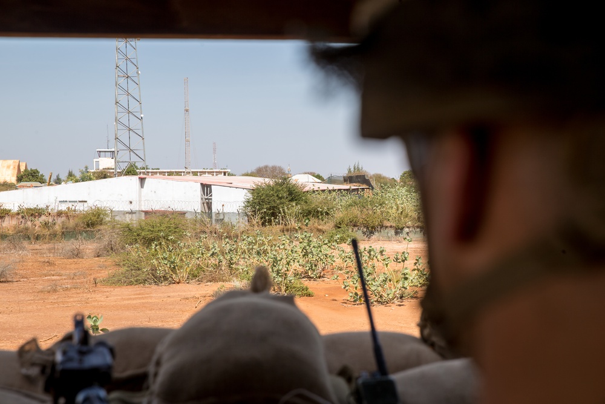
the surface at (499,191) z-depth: 1.10 metres.
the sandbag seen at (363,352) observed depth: 2.13 metres.
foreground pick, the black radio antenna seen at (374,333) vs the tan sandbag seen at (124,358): The black radio antenna.
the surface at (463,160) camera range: 1.11 metres.
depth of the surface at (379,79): 1.15 metres.
